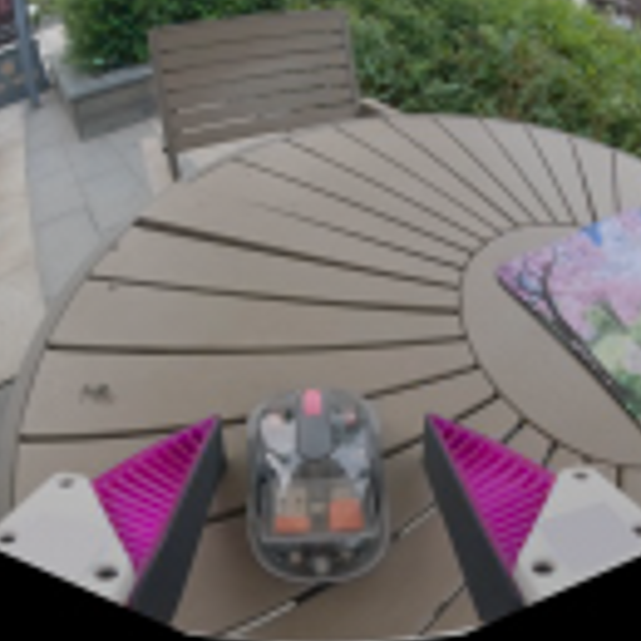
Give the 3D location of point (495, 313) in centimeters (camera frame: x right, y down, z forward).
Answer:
(12.1, -0.3, 28.4)

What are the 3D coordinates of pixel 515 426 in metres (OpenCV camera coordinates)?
(0.109, 0.063, 0.222)

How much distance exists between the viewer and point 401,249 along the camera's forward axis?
33.4 centimetres

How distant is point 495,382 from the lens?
243 mm

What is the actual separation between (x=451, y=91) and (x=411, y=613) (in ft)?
7.54

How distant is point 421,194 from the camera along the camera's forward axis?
1.297ft

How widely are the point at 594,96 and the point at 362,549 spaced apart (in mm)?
2047

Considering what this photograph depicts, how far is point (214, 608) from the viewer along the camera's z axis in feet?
0.50

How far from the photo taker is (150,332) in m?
0.27

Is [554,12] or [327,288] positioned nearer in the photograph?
[327,288]

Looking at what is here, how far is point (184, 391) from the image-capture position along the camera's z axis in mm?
238

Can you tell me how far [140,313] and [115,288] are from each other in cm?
3.8

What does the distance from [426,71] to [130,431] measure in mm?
2441

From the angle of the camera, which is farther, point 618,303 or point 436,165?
point 436,165

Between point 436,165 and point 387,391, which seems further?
point 436,165

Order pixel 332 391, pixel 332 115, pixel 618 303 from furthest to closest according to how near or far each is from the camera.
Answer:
pixel 332 115
pixel 618 303
pixel 332 391

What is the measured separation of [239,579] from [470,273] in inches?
10.24

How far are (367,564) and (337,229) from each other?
10.42 inches

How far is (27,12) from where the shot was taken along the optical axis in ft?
8.45

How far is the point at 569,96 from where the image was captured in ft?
4.92

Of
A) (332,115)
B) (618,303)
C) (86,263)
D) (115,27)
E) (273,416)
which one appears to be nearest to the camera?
(273,416)

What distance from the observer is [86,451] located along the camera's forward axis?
0.668ft

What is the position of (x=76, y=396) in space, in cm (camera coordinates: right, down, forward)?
(-14.7, 5.1, 22.9)
